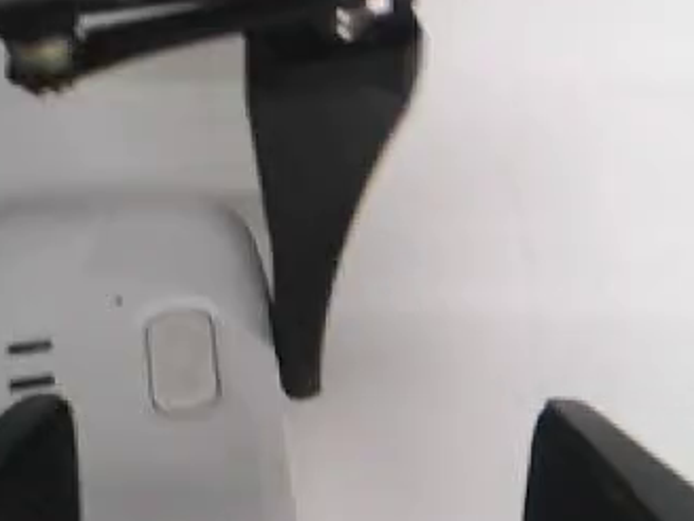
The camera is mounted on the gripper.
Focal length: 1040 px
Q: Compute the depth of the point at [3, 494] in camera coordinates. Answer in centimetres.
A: Maybe 9.3 centimetres.
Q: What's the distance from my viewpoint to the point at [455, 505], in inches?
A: I'd say 7.8 inches.
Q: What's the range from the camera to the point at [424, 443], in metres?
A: I'd estimate 0.201 metres.
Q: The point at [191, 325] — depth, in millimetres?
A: Roughly 180 millimetres from the viewpoint.
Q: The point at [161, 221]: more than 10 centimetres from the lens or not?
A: yes
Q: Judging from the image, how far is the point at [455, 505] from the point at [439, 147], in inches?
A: Best guess: 2.9 inches.
